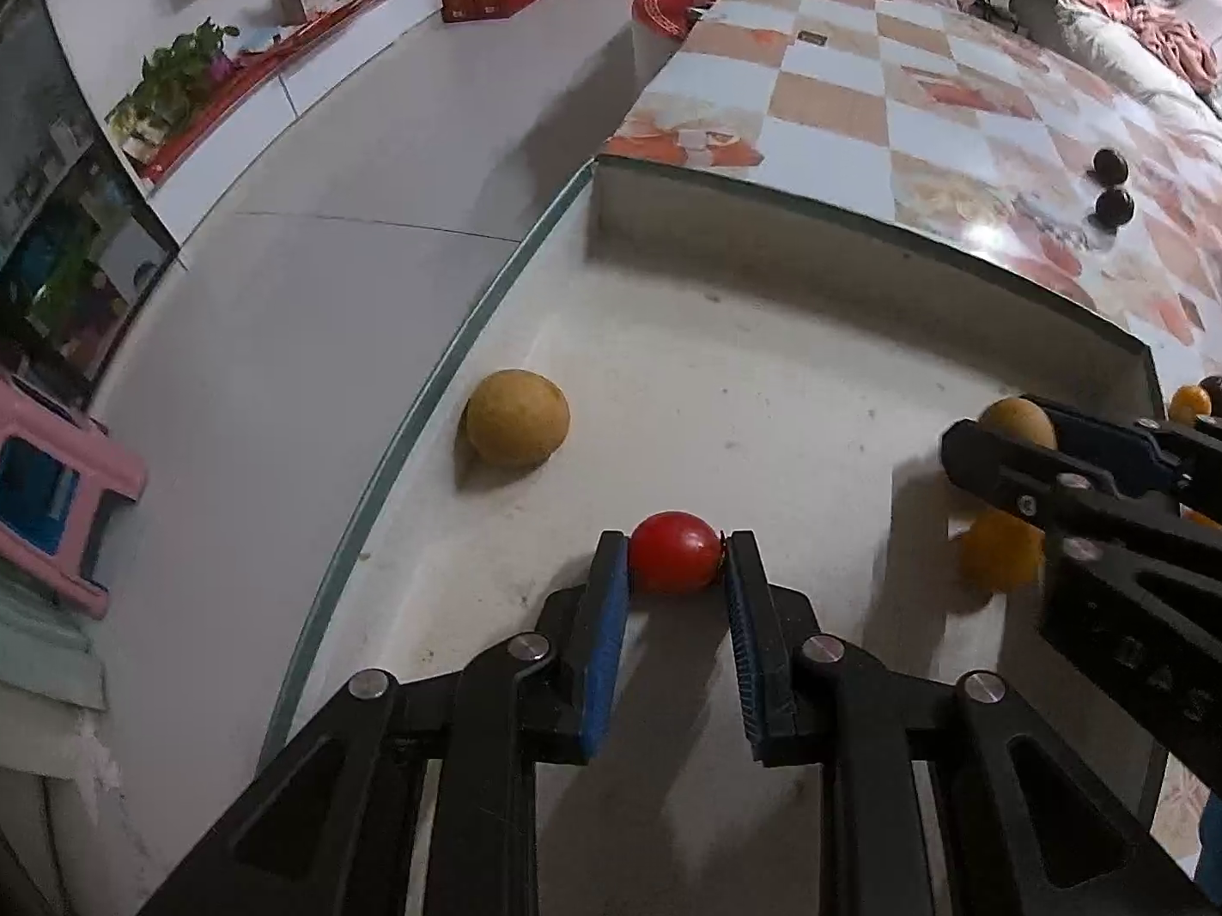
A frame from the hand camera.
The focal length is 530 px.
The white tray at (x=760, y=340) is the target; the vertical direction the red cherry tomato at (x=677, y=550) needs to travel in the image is up.
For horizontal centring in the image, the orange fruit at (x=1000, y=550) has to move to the left.
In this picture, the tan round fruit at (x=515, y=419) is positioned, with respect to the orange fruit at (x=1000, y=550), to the left.
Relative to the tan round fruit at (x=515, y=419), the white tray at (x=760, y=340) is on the right in the image.
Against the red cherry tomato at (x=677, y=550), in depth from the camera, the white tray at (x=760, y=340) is farther.
